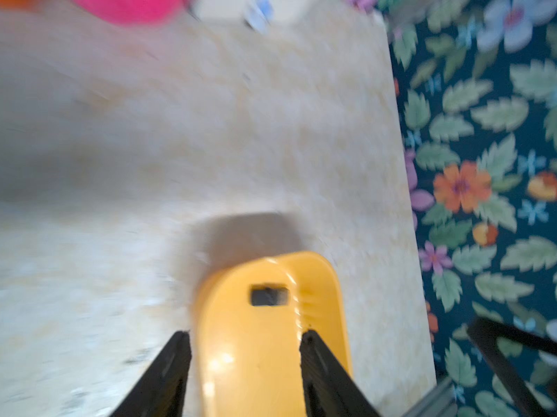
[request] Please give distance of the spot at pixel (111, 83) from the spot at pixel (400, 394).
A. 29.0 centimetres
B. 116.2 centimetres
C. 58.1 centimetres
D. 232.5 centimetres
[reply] C. 58.1 centimetres
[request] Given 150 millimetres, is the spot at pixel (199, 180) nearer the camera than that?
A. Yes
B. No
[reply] B. No
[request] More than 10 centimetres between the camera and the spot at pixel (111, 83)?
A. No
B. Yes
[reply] B. Yes
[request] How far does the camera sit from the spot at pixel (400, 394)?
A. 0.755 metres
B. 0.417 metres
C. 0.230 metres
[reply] B. 0.417 metres
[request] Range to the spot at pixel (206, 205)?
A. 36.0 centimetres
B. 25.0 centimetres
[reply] B. 25.0 centimetres
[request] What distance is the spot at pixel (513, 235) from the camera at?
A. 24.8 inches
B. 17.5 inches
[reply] B. 17.5 inches
